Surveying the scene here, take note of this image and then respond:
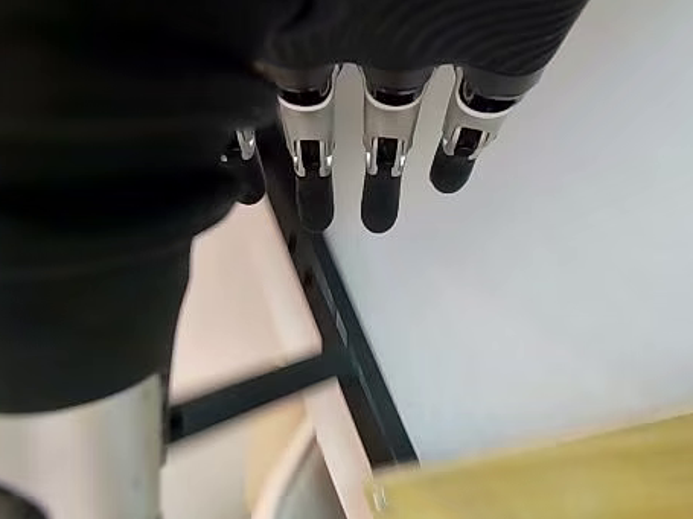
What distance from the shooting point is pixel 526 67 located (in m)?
0.078

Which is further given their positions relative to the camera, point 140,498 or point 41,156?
point 140,498

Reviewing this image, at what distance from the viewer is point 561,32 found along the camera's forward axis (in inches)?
2.69

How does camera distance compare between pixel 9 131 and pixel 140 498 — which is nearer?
pixel 9 131

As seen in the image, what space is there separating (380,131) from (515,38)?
0.068 meters

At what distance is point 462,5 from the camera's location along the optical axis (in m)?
0.060

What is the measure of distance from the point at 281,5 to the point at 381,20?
0.018m

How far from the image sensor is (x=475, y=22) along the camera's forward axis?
0.064 meters

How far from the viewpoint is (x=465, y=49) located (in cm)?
7.0

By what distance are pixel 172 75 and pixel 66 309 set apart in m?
0.027

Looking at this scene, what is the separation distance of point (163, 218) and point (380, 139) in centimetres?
9.9

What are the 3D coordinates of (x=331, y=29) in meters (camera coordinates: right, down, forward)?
(-0.002, -0.033, 0.064)

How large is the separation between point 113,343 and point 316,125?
91 mm

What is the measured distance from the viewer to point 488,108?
4.53 inches

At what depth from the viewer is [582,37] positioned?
187 millimetres

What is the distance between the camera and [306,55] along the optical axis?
2.78 inches

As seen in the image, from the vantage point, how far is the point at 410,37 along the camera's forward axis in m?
0.066

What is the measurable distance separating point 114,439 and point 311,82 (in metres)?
0.079

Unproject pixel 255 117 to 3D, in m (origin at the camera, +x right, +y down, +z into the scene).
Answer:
(-0.011, -0.017, 0.055)

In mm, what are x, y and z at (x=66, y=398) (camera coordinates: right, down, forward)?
(-32, 16, 53)
